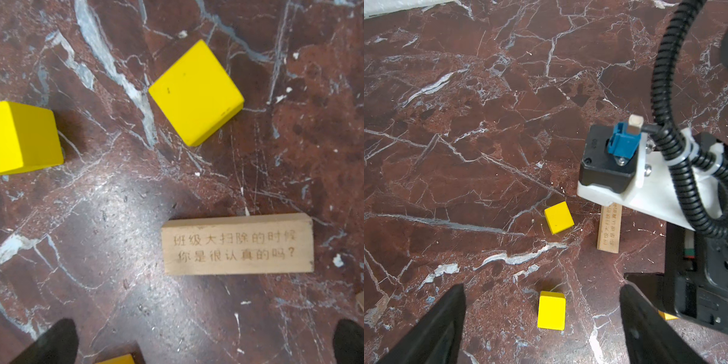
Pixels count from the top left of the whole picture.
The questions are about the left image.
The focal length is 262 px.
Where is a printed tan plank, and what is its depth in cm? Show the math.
Position in the image: (237, 244)
Opposite edges: (161, 247), (313, 242)
Span in pixels = sqrt((313 - 161)^2 + (247 - 242)^2) = 152 px
Physical span ≈ 7.6 cm
Depth = focal length * physical span / span in pixels = 262 * 7.6 / 152 = 13.1 cm
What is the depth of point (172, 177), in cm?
14.7
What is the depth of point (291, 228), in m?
0.127
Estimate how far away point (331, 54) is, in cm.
12.9
